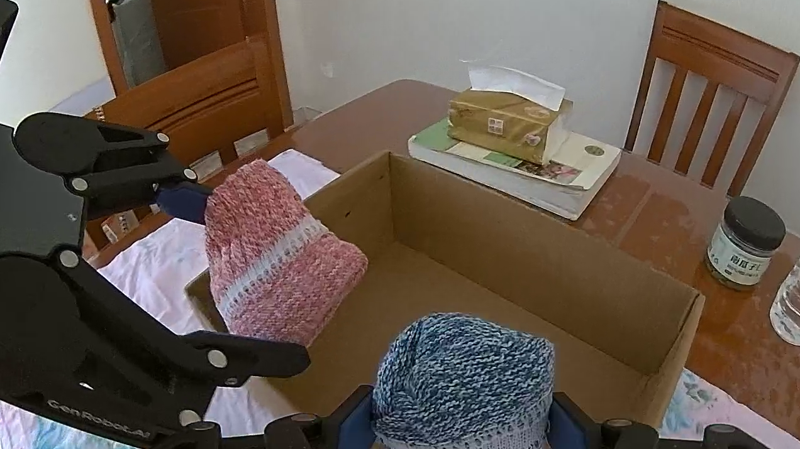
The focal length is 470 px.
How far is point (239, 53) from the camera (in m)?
0.589
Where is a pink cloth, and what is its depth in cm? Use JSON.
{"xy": [282, 272], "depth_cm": 17.6}
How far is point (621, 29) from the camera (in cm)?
106.7
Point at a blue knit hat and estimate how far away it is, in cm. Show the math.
Pixel: (463, 394)
Endpoints: (373, 403), (545, 434)
Apparent size = √((545 − 373)² + (434 − 403)²) = 175 px
True size ≈ 4.8 cm
Depth = focal length × true size ÷ apparent size = 470 × 4.8 ÷ 175 = 12.9 cm
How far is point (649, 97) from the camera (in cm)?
110.3
